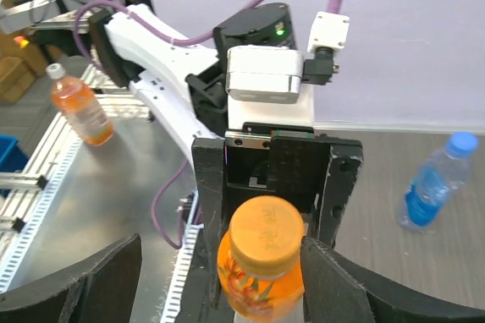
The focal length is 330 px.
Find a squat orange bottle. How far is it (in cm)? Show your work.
Pixel: (73, 96)
Edges: (49, 65), (105, 140)
Apparent size = sqrt((105 - 49)**2 + (140 - 65)**2) = 94 px
Physical size ~ 20.1 cm
Depth = focal length * physical size / apparent size = 330 * 20.1 / 94 = 70.6 cm
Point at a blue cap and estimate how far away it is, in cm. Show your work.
Pixel: (462, 144)
Edges: (452, 135), (470, 153)
Apparent size = sqrt((470 - 452)**2 + (153 - 135)**2) = 25 px
Physical size ~ 3.2 cm
Depth = focal length * physical size / apparent size = 330 * 3.2 / 25 = 42.2 cm
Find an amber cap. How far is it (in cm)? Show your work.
Pixel: (267, 230)
Edges: (257, 276), (273, 196)
Apparent size = sqrt((273 - 257)**2 + (276 - 196)**2) = 82 px
Physical size ~ 4.2 cm
Depth = focal length * physical size / apparent size = 330 * 4.2 / 82 = 16.9 cm
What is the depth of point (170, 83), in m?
0.41
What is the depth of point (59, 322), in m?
0.08
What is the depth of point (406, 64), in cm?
66.6
